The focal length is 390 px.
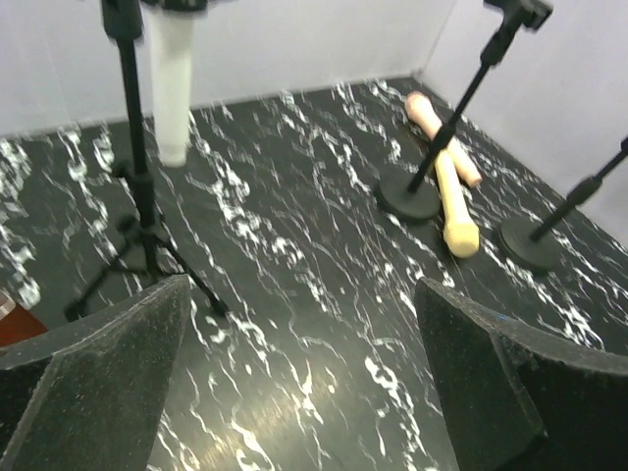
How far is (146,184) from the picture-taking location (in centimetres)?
32.4

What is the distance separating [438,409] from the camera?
1.382 ft

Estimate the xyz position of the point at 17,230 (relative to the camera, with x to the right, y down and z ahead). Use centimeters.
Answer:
(-33.7, -1.0, 44.2)

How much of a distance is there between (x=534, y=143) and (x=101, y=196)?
0.80 meters

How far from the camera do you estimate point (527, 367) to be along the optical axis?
76 millimetres

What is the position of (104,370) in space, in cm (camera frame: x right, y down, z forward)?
(-4.7, 3.0, 8.8)

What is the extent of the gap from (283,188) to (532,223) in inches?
17.00

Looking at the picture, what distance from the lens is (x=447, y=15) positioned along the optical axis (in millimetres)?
853

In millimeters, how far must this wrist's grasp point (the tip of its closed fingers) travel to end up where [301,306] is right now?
321

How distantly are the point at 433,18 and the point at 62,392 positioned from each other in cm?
97.8

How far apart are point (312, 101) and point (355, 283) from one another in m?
0.42

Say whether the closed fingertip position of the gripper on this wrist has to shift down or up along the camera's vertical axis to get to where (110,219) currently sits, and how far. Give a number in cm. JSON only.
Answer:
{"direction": "up", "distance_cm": 4.3}

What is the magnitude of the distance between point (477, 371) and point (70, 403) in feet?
0.30

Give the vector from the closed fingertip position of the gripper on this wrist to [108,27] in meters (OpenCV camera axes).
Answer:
(-0.115, -0.142, 0.073)

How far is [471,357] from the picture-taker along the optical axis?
0.10m

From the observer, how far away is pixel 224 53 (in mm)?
625

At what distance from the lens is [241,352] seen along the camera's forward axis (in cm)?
41.2

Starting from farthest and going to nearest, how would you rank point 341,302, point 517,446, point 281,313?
point 341,302 > point 281,313 > point 517,446

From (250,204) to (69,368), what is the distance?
48.1 centimetres

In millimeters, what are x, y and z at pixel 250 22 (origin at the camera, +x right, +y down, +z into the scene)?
(-90, -347, 611)

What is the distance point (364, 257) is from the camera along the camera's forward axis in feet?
1.75

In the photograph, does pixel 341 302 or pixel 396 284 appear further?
pixel 396 284

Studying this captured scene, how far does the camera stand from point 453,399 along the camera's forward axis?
11.2 centimetres

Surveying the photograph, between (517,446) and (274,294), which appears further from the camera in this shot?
(274,294)

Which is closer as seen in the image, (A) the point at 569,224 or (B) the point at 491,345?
(B) the point at 491,345

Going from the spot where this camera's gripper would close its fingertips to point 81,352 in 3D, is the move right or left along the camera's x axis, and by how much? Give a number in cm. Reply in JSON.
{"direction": "left", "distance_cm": 4.5}

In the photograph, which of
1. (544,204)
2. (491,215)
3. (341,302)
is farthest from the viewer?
(544,204)
